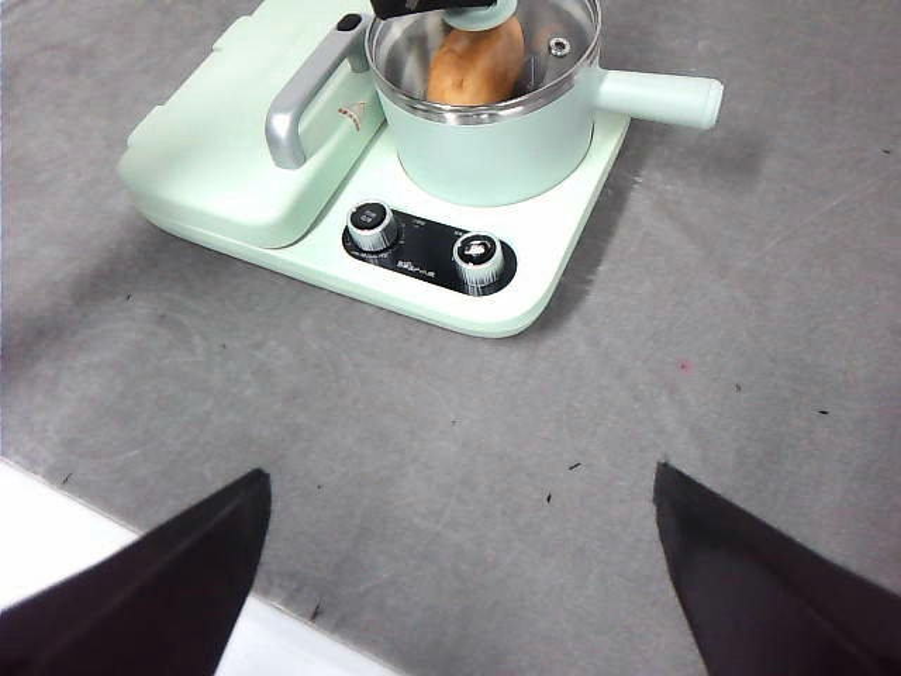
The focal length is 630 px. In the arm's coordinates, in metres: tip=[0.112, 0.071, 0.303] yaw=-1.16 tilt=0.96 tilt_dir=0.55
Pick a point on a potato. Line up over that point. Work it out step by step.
Potato: at (477, 64)
Spot straight below the gripper: (557, 663)
Offset right in the picture ≈ -0.019 m
Offset up in the picture ≈ 0.344 m
Picture right, in the arm's axes = (cos(yaw), sin(yaw)) = (cos(-1.16), sin(-1.16)) = (0.399, -0.917)
Picture up, in the arm's axes = (-sin(yaw), cos(yaw)) = (0.917, 0.399)
Move = offset right × picture right + offset up × picture up = -0.019 × (0.399, -0.917) + 0.344 × (0.917, 0.399) = (0.308, 0.155) m
Target = tip + move = (0.112, 0.071) + (0.308, 0.155) = (0.420, 0.226) m
Distance to move = √(0.308² + 0.155²) = 0.345 m
Lined up before moving (within 0.02 m)? 0.345 ≥ 0.02, so no
